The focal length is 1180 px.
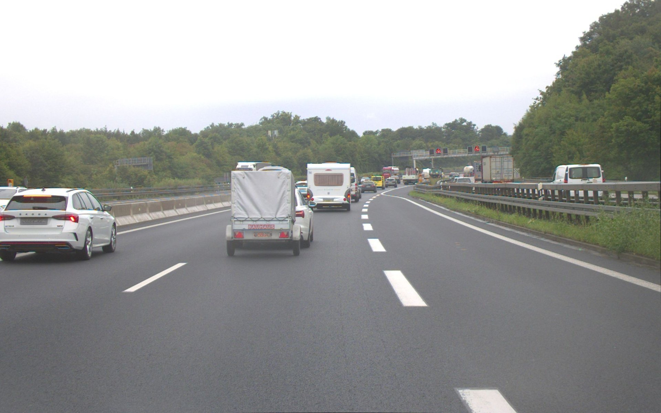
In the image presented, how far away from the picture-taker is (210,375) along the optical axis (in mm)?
9517

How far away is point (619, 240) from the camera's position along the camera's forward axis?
1023 inches

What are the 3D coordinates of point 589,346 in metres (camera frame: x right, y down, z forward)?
(2.47, 1.35, 11.16)

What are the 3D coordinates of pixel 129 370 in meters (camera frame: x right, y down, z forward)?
(-1.62, 1.36, 9.62)

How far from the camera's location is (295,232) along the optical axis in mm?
23820

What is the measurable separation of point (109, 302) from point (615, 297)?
6707mm

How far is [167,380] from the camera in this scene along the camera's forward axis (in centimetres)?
916

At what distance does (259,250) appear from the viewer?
23.8 meters

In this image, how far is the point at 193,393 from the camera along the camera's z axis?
342 inches

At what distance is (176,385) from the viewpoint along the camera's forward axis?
8993 millimetres

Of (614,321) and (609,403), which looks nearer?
(609,403)

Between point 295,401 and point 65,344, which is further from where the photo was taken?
point 65,344

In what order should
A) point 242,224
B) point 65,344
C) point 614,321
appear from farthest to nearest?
point 242,224 > point 614,321 > point 65,344

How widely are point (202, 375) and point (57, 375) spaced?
117 cm

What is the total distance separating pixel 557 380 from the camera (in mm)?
9278

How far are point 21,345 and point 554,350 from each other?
4983 mm

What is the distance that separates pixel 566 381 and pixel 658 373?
3.00 feet

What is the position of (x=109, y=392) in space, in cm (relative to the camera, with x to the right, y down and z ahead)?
(-162, 140, 874)

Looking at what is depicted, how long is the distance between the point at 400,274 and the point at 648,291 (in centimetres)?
441

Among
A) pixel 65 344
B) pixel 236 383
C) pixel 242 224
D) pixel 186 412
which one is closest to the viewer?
pixel 186 412

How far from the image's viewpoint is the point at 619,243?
81.5 ft

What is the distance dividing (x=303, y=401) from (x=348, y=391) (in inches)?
18.9

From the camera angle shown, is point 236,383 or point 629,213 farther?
point 629,213
